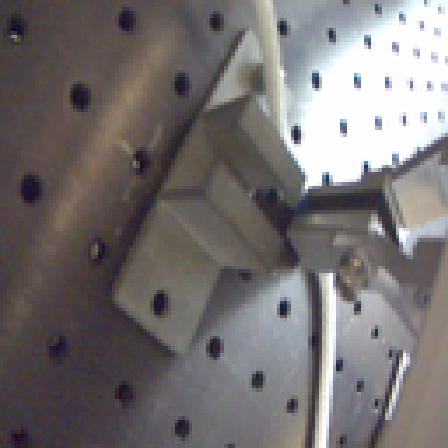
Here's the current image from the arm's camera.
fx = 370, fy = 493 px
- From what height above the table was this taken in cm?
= 10.2
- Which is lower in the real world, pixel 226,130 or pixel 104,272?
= pixel 104,272
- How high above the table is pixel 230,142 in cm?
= 1.9
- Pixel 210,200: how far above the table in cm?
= 2.7
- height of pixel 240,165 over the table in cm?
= 1.6
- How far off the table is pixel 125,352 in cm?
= 0.0
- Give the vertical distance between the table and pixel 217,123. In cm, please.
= 1.6
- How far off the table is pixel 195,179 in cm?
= 2.0
